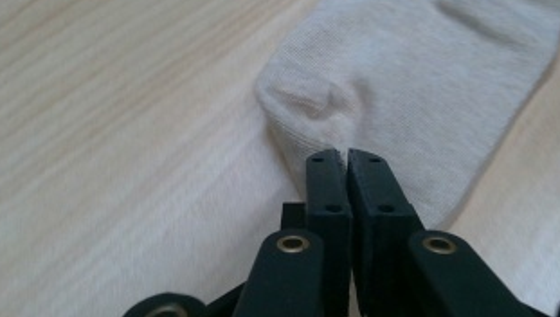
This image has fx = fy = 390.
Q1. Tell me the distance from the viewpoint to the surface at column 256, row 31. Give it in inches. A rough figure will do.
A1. approximately 6 inches

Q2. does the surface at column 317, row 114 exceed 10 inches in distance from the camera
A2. no

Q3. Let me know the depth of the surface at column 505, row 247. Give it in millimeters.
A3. approximately 112 millimeters

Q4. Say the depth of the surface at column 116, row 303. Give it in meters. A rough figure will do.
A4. approximately 0.11 meters

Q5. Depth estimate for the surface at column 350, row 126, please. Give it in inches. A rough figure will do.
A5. approximately 5 inches

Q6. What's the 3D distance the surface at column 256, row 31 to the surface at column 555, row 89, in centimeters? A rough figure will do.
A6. approximately 11 centimeters

